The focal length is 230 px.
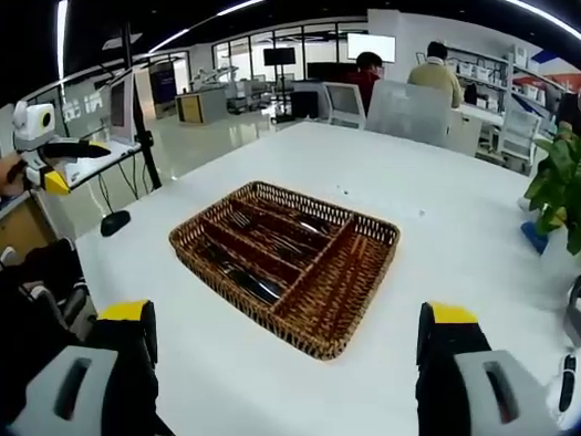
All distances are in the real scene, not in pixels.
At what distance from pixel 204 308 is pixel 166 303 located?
0.232 feet

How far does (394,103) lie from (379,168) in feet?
2.049

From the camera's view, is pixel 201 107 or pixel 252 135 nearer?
pixel 252 135

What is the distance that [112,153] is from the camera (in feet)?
1.854

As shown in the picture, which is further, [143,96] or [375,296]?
[143,96]

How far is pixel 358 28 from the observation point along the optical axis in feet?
12.678

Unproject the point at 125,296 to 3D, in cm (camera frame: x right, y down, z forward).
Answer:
(-30.1, 15.1, 33.5)

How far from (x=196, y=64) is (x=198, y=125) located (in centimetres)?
244.9

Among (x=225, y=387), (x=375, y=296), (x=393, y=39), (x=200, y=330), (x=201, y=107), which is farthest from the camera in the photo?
(x=201, y=107)

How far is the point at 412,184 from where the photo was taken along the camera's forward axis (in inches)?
23.91

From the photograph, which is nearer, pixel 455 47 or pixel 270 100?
pixel 455 47

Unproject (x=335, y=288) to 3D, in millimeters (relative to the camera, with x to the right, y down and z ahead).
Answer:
(71, 110, 349)

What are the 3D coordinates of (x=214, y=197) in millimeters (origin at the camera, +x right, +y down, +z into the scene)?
(-204, -53, 599)

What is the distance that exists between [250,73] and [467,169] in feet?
19.905

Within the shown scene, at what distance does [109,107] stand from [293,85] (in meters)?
4.406

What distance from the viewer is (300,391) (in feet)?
0.739

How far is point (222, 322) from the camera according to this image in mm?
312

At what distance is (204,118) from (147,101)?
215.5 cm

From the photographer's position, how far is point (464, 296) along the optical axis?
1.003 feet

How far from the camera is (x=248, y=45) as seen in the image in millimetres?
4974

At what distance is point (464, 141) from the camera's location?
2.038 m

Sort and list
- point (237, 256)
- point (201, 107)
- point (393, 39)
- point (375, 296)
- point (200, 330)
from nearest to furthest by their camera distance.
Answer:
point (200, 330) < point (375, 296) < point (237, 256) < point (393, 39) < point (201, 107)

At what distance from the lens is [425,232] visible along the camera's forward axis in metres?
0.445
